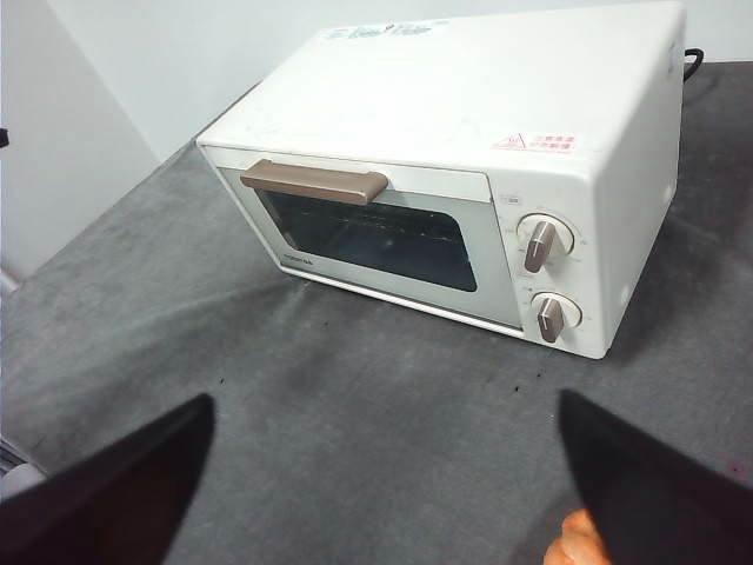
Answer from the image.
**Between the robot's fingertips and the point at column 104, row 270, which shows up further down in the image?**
the robot's fingertips

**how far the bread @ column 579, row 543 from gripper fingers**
24.9cm

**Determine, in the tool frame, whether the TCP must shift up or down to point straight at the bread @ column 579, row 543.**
down

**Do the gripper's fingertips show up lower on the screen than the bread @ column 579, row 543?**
no

